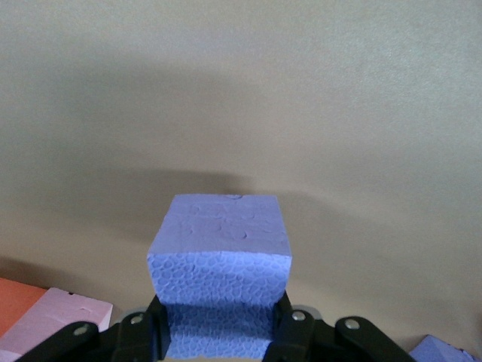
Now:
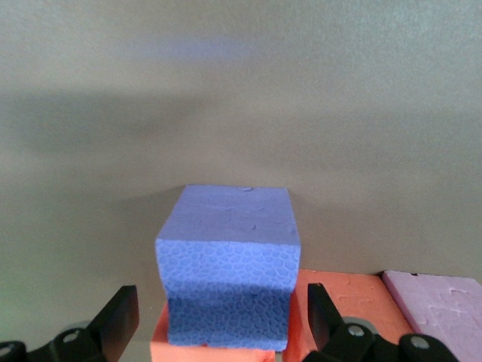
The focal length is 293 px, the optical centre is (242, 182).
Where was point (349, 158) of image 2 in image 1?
[6, 206]
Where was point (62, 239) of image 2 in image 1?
out of view
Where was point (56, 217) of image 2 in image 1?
out of view
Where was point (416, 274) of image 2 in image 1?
[72, 293]
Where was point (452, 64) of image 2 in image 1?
[57, 161]
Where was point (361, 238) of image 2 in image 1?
[28, 260]
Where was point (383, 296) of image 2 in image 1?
[25, 303]
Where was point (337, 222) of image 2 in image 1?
[8, 246]
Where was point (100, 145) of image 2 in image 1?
out of view
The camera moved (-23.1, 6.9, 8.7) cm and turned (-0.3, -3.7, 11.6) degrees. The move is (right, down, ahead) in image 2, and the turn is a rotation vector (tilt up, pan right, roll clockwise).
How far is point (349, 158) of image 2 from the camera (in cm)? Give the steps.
In image 1: (6, 206)
Lens distortion: small
Corrected for the turn = (6, 206) rotated by (0.3, 3.7, -11.6) degrees = (45, 246)
Shift in x = 45 - 349 = -304 px
Pixels from centre = 45 - 242 = -197 px
Depth = (focal length * move right - pixels from centre * move ahead) / shift = (293 * (-23.1) - (-197) * 8.7) / (-304) = (-6768.3 - (-1713.9)) / (-304) = -5054.4 / (-304) = 16.6 cm
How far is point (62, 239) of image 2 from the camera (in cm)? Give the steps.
In image 1: out of view, so can't triangulate
Depth by eye: about 19.2 cm
